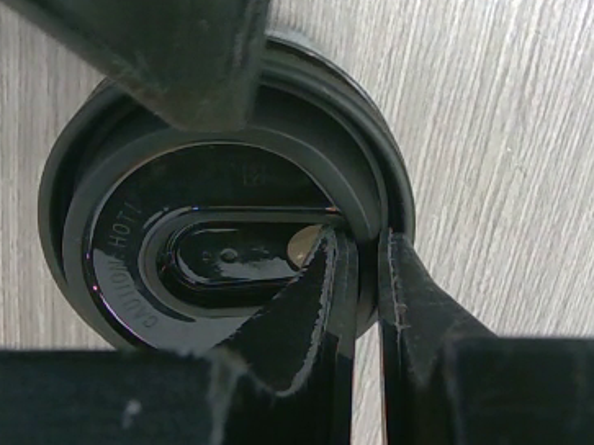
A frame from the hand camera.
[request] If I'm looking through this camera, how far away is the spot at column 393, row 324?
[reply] Depth: 8.9 cm.
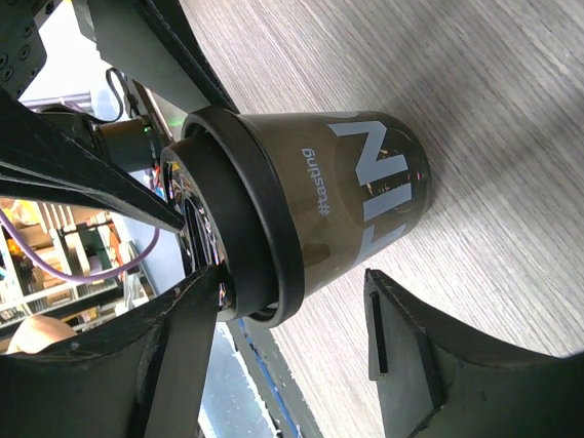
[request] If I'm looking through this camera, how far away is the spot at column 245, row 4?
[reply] Depth: 27.5 cm.
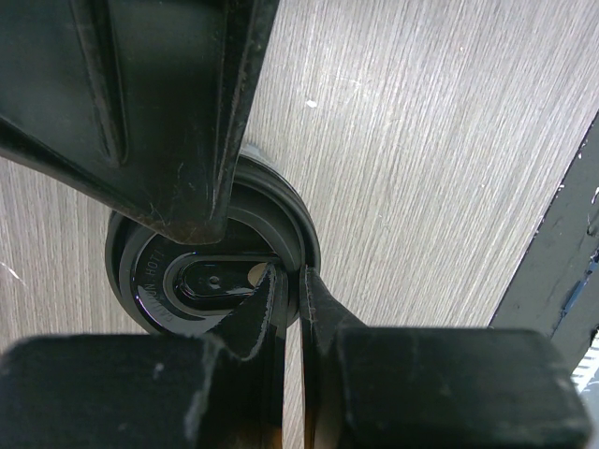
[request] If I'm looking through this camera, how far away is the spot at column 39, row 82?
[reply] Depth: 6.5 cm.
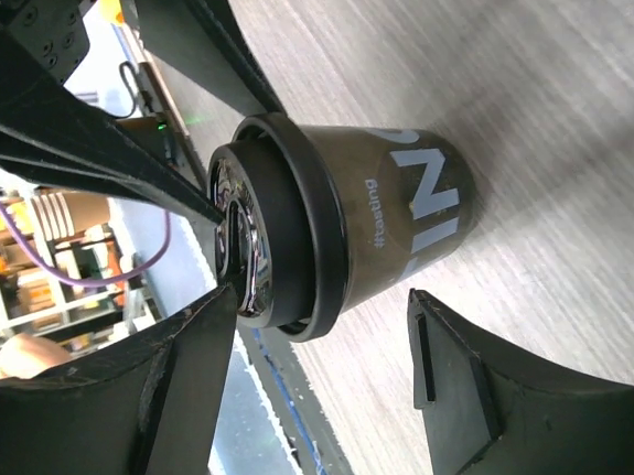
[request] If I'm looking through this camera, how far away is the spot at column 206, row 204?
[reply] Depth: 16.7 cm.
